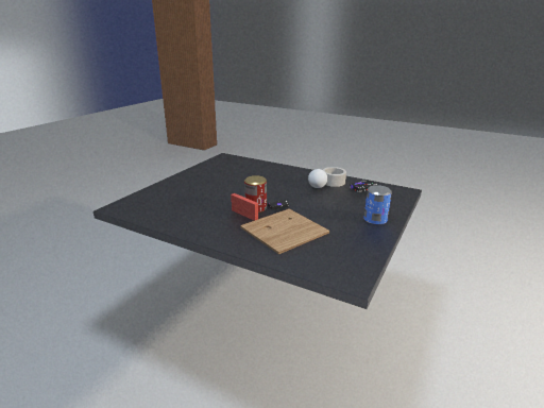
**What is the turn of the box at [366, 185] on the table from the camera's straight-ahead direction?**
approximately 61 degrees

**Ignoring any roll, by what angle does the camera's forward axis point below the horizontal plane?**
approximately 25 degrees

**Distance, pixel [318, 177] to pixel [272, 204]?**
approximately 23.6 cm

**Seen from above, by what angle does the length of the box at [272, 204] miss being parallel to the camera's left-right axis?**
approximately 25 degrees

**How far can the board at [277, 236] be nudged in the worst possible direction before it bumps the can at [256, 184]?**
approximately 4.4 cm

